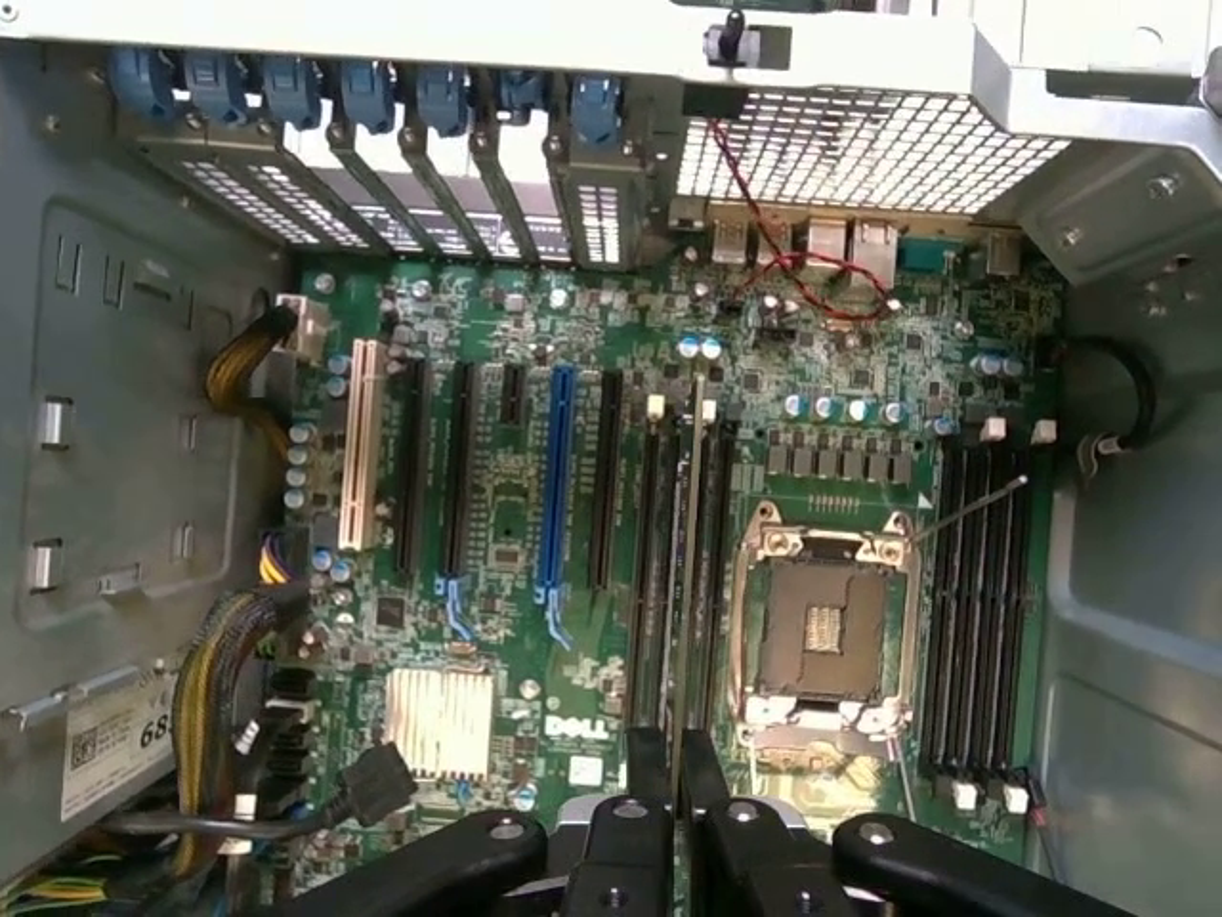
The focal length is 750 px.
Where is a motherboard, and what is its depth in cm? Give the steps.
Pixel: (596, 505)
Edge pixels: (307, 569), (1045, 540)
Size in pixels = sqrt((1045 - 307)^2 + (569 - 540)^2) = 739 px
Physical size ≈ 31.3 cm
Depth = focal length * physical size / size in pixels = 750 * 31.3 / 739 = 31.8 cm
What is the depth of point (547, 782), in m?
0.319
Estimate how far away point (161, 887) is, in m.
0.258
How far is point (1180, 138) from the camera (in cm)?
18.0
